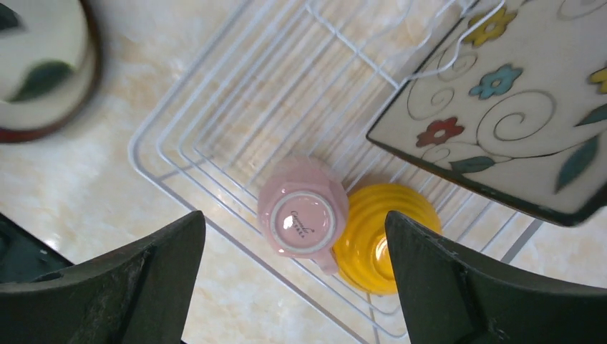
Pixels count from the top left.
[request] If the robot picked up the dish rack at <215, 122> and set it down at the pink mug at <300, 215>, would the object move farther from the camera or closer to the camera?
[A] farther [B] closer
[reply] B
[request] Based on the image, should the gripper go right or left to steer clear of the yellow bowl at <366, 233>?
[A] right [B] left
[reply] B
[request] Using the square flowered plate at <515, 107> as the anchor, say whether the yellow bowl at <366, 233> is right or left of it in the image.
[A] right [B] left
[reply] B
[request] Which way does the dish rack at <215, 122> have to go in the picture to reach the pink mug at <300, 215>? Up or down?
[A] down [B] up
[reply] A
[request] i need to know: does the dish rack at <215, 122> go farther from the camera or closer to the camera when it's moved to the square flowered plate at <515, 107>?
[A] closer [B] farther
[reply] A
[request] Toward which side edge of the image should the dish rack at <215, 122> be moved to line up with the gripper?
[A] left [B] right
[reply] B
